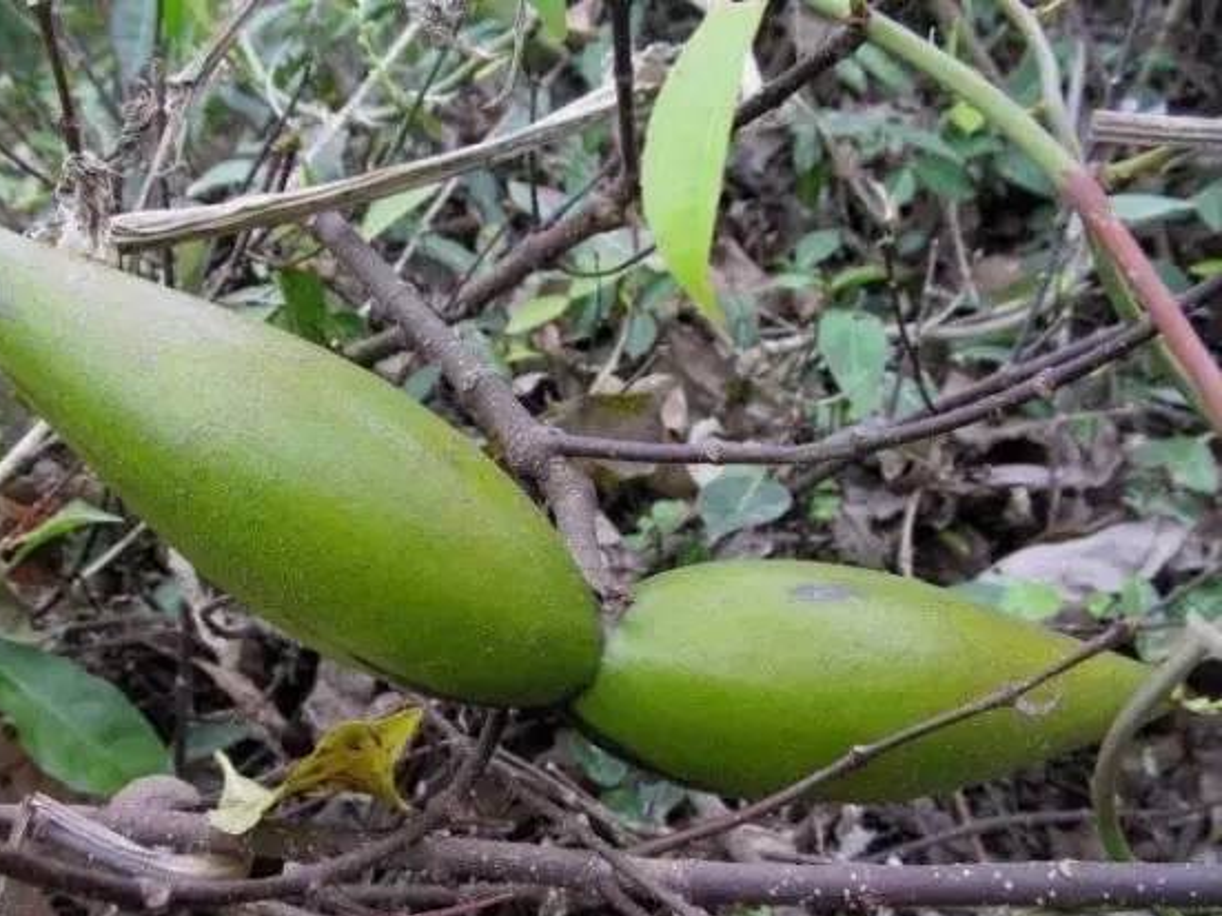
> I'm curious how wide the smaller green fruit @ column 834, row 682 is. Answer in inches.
The smaller green fruit @ column 834, row 682 has a width of 1.2 inches.
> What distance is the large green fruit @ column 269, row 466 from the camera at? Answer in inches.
Seen from the camera, the large green fruit @ column 269, row 466 lies at a depth of 11.3 inches.
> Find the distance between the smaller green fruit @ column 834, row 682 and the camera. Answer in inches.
The camera's distance to the smaller green fruit @ column 834, row 682 comes out to 11.7 inches.
